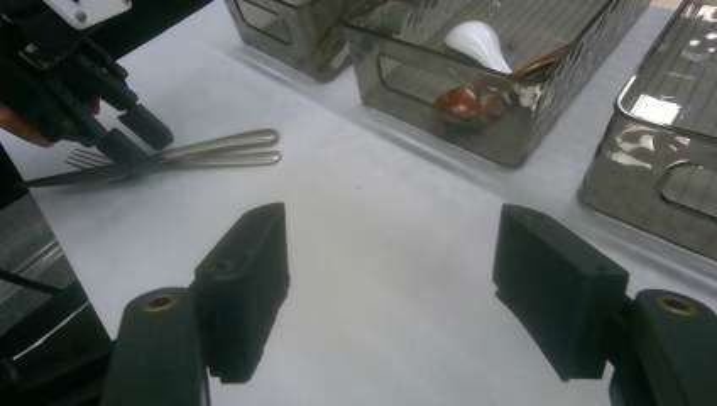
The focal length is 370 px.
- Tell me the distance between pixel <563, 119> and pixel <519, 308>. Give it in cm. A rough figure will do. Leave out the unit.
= 24
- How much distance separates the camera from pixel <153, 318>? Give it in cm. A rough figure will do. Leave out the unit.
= 6
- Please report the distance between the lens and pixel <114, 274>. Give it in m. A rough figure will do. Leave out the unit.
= 0.27
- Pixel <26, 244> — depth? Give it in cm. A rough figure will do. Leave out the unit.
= 123
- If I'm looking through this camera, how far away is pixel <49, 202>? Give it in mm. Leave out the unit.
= 331
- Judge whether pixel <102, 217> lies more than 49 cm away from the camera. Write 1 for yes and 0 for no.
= 0
